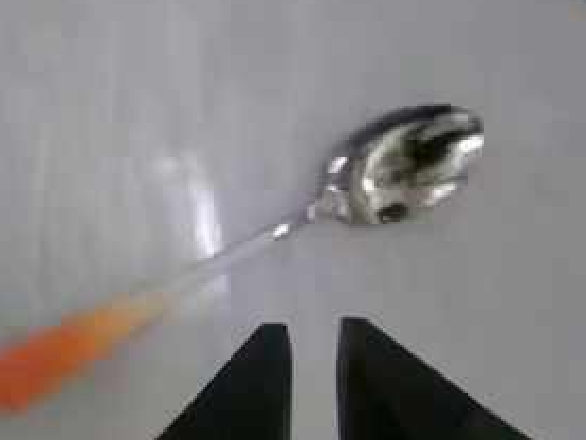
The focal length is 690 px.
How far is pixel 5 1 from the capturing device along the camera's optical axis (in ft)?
0.638

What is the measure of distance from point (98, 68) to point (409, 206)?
110mm

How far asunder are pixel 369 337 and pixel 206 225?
0.392 feet

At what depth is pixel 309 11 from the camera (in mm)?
230

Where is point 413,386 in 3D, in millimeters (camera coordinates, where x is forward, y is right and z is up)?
(81, 14, -19)

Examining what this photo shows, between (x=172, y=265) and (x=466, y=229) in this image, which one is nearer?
(x=172, y=265)

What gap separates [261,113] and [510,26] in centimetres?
10.5

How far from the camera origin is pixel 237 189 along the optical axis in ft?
0.709

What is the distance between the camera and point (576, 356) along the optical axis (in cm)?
25.7

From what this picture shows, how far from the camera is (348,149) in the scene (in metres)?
0.229

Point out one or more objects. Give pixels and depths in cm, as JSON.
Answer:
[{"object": "orange-handled spoon", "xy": [252, 244], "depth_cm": 21.6}]

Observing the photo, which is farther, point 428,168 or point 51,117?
point 428,168

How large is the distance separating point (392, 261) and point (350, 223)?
0.78 inches

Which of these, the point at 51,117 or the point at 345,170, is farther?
the point at 345,170

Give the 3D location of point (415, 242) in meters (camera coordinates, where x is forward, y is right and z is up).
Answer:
(0.238, 0.041, -0.008)

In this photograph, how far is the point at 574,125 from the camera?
0.267 metres

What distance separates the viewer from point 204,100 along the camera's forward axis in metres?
0.214

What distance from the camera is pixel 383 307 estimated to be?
23.1 centimetres
